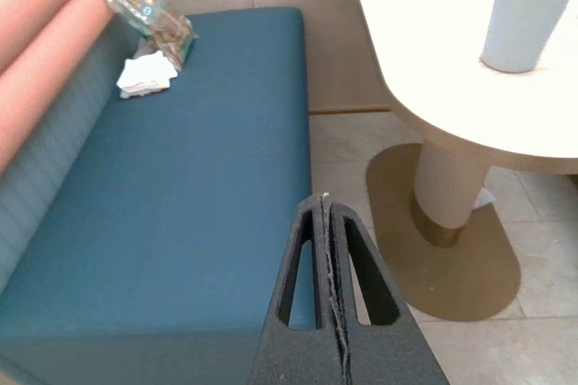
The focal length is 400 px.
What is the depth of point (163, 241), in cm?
68.9
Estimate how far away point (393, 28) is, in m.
0.532
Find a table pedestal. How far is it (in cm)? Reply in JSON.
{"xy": [445, 248], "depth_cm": 121.1}
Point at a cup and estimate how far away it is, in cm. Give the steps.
Location: (523, 19)
Opposite edges: (488, 24), (548, 38)
Span in the image = √((548 - 488)² + (38 - 24)²) = 62 px
Physical span ≈ 6.2 cm
Distance from the camera = focal length × physical span / span in the image = 400 × 6.2 / 62 = 40.0 cm
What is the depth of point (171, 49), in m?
1.103
